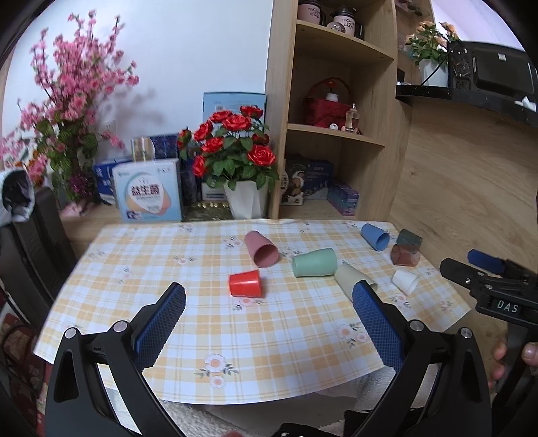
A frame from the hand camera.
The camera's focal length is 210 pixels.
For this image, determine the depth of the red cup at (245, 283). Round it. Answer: It's 42 cm away.
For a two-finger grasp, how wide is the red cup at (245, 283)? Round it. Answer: 7 cm, roughly.
